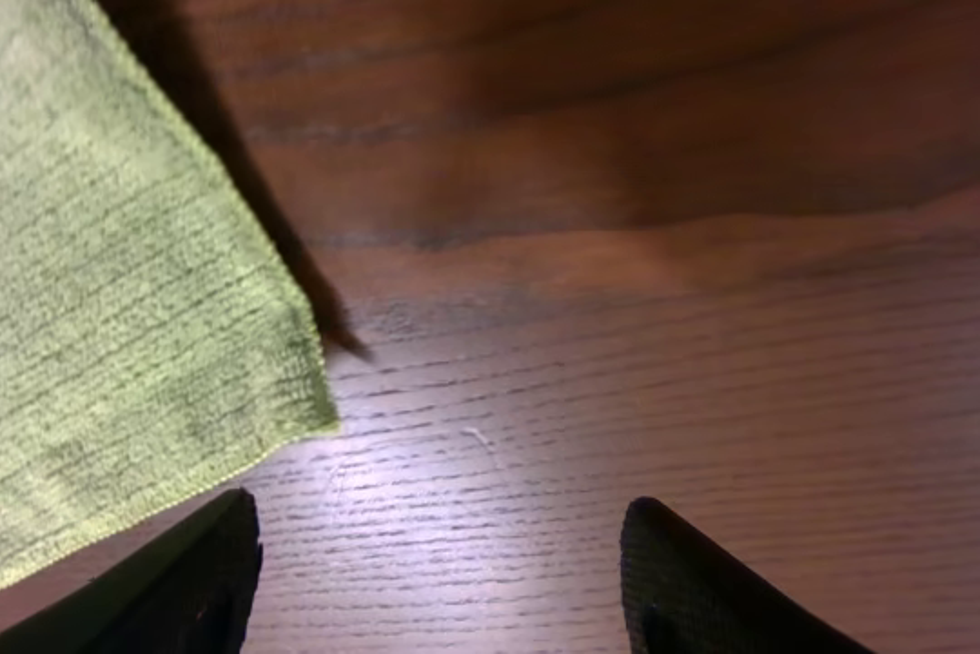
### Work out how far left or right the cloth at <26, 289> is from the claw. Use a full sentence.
The horizontal offset in the image from the tool tip to the cloth at <26, 289> is 10.4 cm to the left.

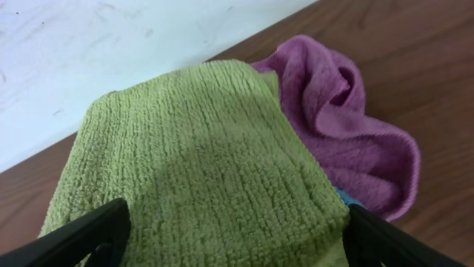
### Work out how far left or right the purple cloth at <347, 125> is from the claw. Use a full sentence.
The horizontal offset in the image from the tool tip to the purple cloth at <347, 125> is 8.0 cm to the right.

